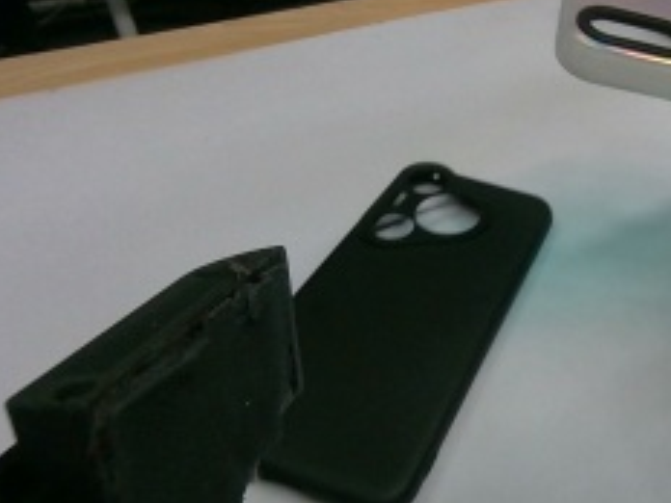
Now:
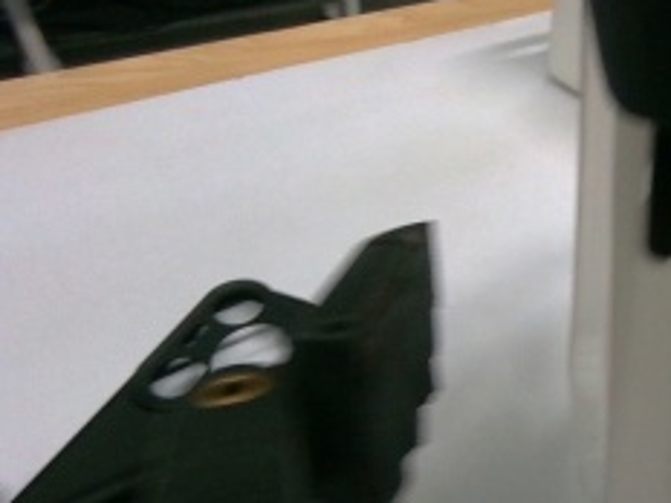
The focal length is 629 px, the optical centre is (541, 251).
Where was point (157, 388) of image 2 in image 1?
[378, 232]
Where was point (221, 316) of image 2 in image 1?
[415, 187]
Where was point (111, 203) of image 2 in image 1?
[300, 111]
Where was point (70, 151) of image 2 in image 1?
[258, 74]
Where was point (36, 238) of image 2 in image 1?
[249, 134]
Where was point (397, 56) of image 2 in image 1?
[511, 7]
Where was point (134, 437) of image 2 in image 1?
[370, 262]
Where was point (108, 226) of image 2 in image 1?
[302, 128]
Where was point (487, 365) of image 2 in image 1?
[631, 234]
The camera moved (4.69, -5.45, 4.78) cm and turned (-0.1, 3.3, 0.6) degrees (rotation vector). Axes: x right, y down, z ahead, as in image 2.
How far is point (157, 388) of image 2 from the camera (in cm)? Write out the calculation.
In image 1: (378, 232)
Lens distortion: small
Corrected for the turn = (378, 232) rotated by (0.1, -3.3, -0.6) degrees = (338, 232)
Shift in x = 338 − 157 = 181 px
Pixels from centre = 338 − 541 = -203 px
Depth = (focal length × move right − pixels from centre × move ahead) ÷ shift = (629 × 4.69 − (-203) × 4.78) ÷ 181 = (2950.01 − (-970.34)) ÷ 181 = 3920.35 ÷ 181 = 21.7 cm
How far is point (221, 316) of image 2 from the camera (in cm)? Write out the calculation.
In image 1: (415, 187)
Lens distortion: small
Corrected for the turn = (415, 187) rotated by (0.1, -3.3, -0.6) degrees = (376, 187)
Shift in x = 376 − 221 = 155 px
Pixels from centre = 376 − 541 = -165 px
Depth = (focal length × move right − pixels from centre × move ahead) ÷ shift = (629 × 4.69 − (-165) × 4.78) ÷ 155 = (2950.01 − (-788.7)) ÷ 155 = 3738.71 ÷ 155 = 24.1 cm
